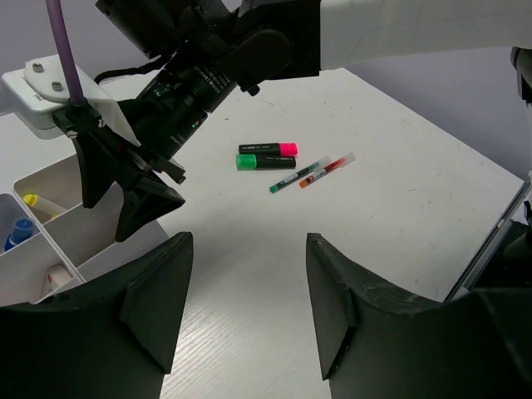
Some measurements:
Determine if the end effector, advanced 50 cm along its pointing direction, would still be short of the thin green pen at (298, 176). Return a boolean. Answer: False
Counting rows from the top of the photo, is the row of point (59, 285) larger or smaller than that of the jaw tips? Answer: Larger
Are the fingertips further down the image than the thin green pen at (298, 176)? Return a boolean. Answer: True
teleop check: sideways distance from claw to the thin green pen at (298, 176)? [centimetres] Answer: right: 6.9
